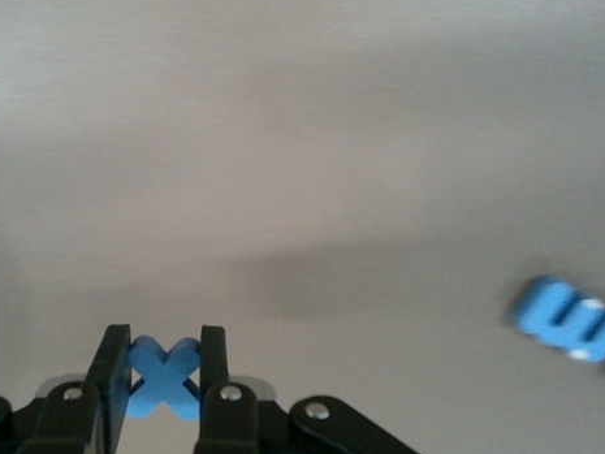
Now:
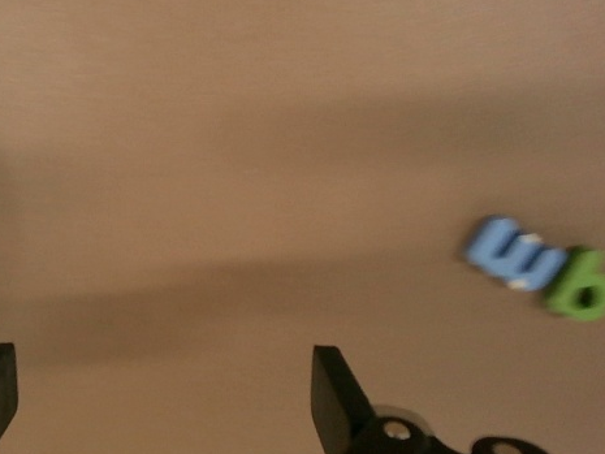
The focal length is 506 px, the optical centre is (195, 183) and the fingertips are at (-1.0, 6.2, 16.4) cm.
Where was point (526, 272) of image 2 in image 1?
[588, 341]
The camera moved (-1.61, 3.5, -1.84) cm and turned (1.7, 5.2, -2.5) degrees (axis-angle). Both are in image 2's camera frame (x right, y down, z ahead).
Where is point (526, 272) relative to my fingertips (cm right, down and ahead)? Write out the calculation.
Same point in image 1: (588, 341)
Lens distortion: small
Corrected for the turn = (588, 341) rotated by (-1.7, -5.2, 2.5) degrees = (515, 362)
Parallax in y = 362 - 272 = 90 px
Pixels from centre = 362 - 183 = 179 px
Depth = (focal length * move down - pixels from centre * move ahead) / parallax = (506 * 3.5 - 179 * (-1.84)) / 90 = (1771 - (-329.36)) / 90 = 2100.36 / 90 = 23.3 cm
Right of the camera: about 15.4 cm
Down from the camera: about 4.1 cm
From the fingertips = (right, down, depth) - fingertips = (15.4, 4.1, 23.3) - (-1.0, 6.2, 16.4) = (16.4, -2.1, 6.9) cm
Between the fingers? no
